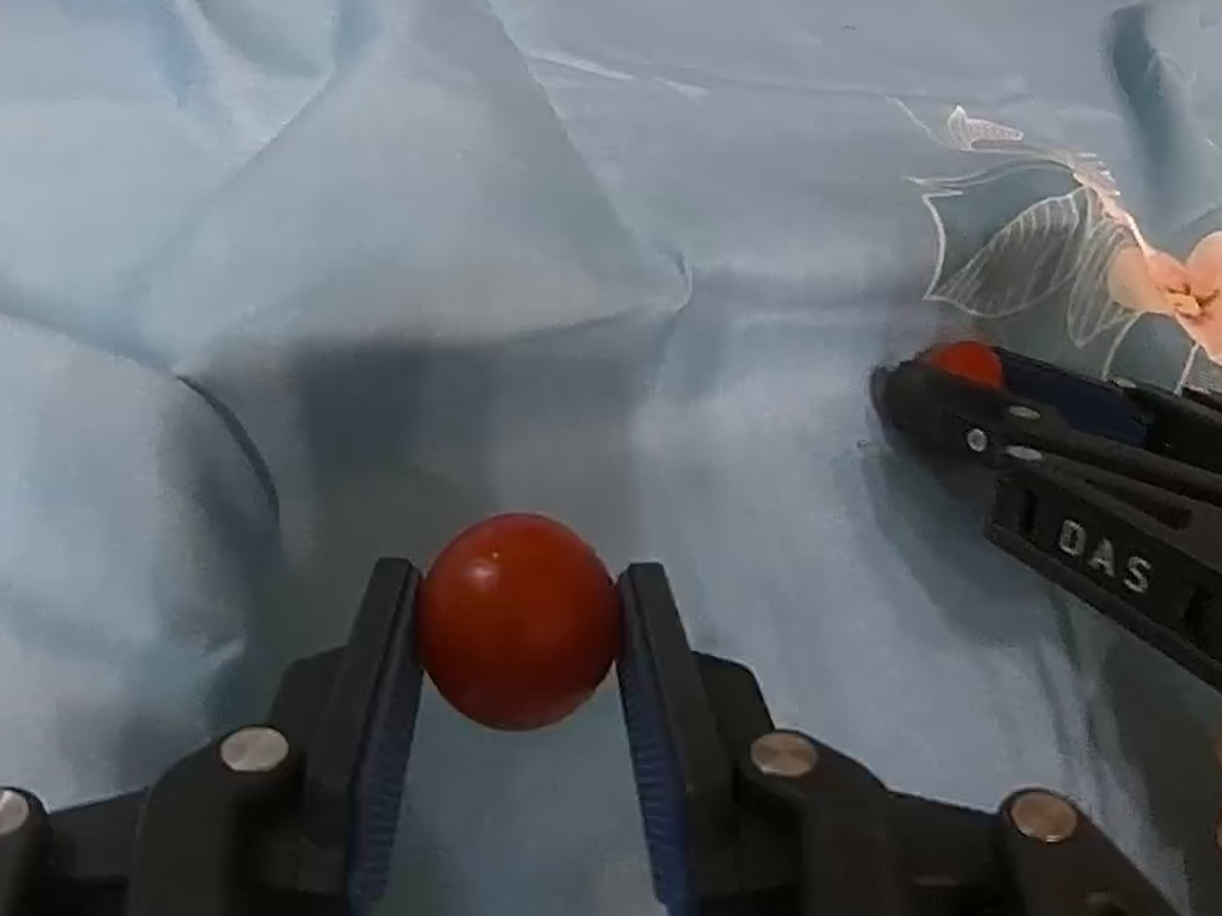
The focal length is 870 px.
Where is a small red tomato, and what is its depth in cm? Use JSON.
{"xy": [515, 641], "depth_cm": 11.0}
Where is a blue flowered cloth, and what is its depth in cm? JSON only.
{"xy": [390, 153], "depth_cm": 18.8}
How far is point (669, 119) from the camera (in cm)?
24.2
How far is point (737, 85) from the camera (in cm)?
27.3
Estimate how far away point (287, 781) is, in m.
0.074
